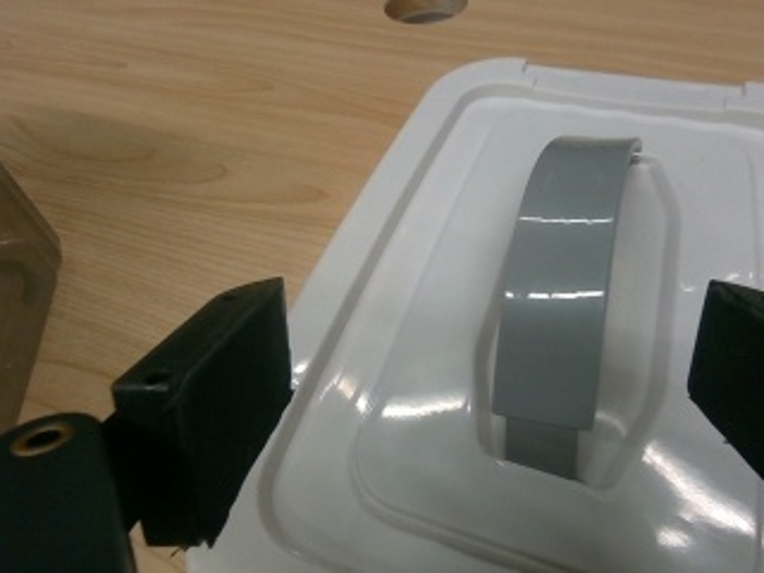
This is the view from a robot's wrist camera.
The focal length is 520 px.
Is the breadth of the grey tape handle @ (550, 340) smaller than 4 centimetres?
Yes
